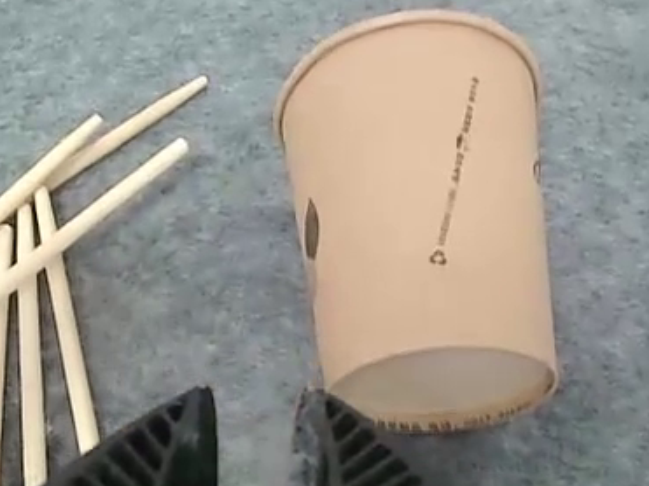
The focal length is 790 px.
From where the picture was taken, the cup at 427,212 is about 17.6 centimetres away.
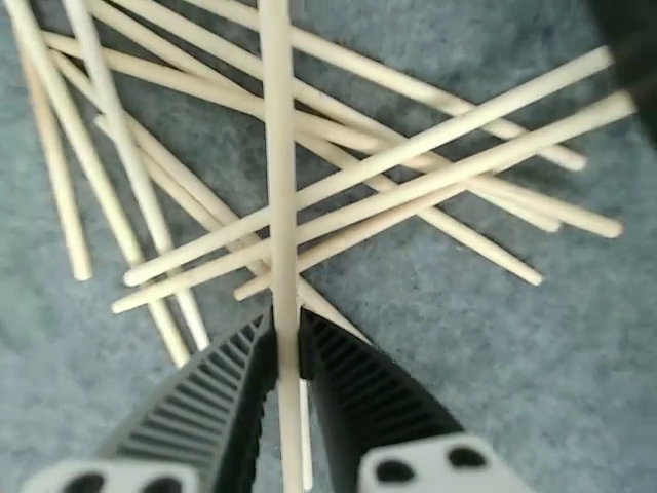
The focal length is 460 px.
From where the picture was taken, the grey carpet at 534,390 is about 17.8 centimetres away.
